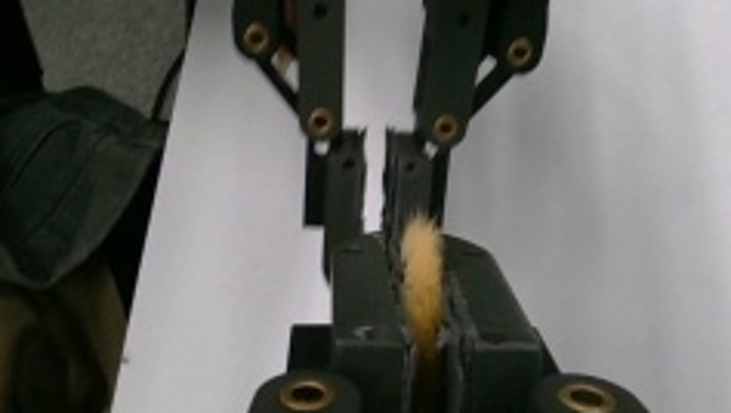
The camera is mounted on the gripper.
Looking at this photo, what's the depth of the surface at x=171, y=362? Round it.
24 centimetres.
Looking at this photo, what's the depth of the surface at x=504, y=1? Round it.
15 centimetres.
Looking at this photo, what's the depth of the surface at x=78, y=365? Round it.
34 centimetres.
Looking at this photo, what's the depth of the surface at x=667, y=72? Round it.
29 centimetres.
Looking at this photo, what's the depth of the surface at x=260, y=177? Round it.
27 centimetres.
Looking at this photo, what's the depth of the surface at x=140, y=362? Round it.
24 centimetres.
